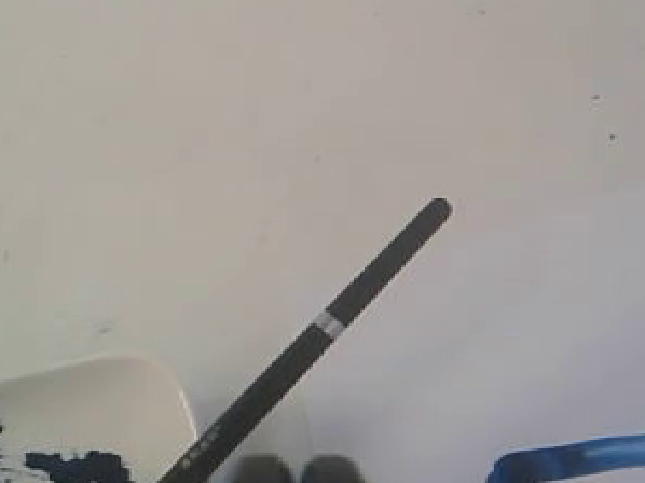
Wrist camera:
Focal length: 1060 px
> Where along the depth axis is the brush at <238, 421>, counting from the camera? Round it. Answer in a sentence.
The brush at <238, 421> is at a depth of 37cm.
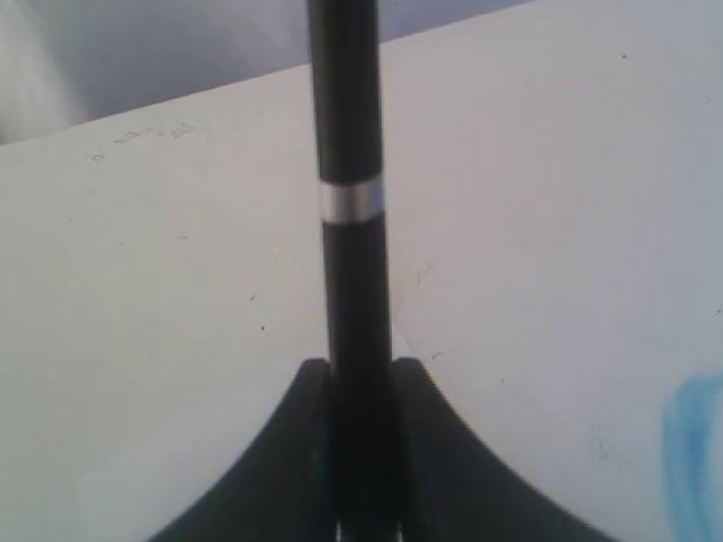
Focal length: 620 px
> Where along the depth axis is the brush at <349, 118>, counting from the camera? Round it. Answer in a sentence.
The brush at <349, 118> is at a depth of 9cm.
